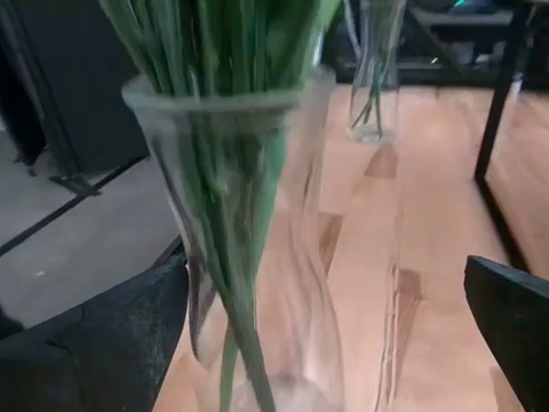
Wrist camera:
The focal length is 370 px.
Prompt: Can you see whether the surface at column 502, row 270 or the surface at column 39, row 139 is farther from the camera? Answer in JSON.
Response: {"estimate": "surface at column 39, row 139"}

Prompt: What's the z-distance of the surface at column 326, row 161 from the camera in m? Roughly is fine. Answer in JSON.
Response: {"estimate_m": 0.4}

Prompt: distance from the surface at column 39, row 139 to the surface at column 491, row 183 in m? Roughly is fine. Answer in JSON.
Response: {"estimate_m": 2.7}

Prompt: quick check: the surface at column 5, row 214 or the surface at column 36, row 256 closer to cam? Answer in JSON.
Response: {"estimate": "surface at column 36, row 256"}

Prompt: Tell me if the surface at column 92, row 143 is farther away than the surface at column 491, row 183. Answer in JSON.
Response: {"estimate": true}

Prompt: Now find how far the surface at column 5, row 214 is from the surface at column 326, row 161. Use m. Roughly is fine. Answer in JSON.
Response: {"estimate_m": 2.0}

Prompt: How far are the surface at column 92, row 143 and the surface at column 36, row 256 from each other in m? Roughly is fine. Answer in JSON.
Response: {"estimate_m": 0.8}

